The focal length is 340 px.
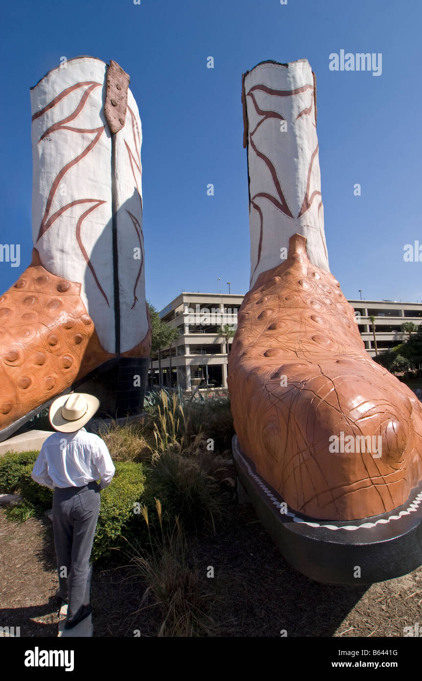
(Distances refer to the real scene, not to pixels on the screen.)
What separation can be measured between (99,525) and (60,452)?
0.89 m

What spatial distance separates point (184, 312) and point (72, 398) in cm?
3175

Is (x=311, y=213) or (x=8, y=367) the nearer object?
(x=8, y=367)

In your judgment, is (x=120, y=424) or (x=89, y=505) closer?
(x=89, y=505)

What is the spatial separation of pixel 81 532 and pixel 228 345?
3436cm

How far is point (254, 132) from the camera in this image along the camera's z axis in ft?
16.6

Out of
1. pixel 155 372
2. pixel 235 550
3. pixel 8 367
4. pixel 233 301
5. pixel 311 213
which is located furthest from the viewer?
pixel 155 372

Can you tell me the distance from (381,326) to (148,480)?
48635 mm

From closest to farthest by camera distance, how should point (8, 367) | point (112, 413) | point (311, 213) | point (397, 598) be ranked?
point (397, 598)
point (8, 367)
point (311, 213)
point (112, 413)

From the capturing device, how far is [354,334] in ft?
11.8

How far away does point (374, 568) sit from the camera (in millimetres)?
1408

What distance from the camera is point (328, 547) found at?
56.5 inches

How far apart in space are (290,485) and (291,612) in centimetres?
90

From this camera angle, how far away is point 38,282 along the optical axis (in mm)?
4715

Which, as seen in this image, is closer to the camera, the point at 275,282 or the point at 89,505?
the point at 89,505

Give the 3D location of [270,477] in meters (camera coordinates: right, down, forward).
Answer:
(0.37, 0.84, 2.07)

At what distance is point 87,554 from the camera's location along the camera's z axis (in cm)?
215

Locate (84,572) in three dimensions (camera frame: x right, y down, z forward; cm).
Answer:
(-78, 143, 208)

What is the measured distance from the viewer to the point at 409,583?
228 cm

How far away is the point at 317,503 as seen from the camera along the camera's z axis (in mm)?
1621

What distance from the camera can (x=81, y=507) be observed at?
6.98 ft

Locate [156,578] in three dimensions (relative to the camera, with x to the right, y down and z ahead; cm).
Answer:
(-35, 153, 217)

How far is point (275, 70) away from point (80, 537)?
6042mm
